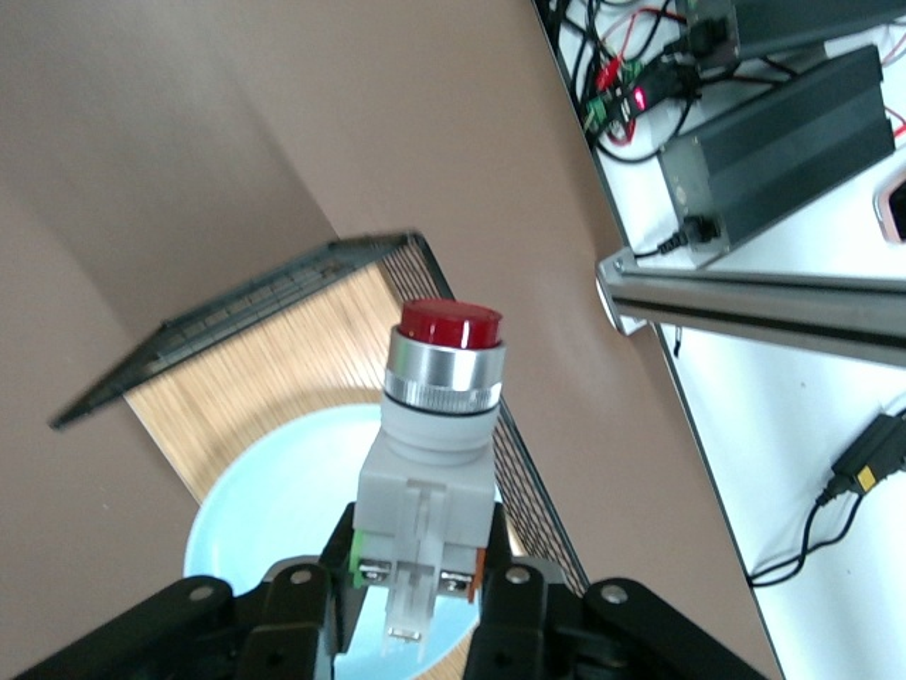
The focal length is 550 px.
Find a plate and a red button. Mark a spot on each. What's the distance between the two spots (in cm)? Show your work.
Plate: pixel (272, 509), depth ~ 31.2 cm
Red button: pixel (435, 322), depth ~ 11.7 cm
Offset in the image plane ~ 14.1 cm
Depth offset = 31.2 - 11.7 = 19.5 cm
Total distance = sqrt(offset in the image plane**2 + depth offset**2) = sqrt(14.1**2 + 19.5**2) = 24.1 cm
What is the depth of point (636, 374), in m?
0.578
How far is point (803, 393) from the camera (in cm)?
67.2
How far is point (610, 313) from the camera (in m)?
0.555
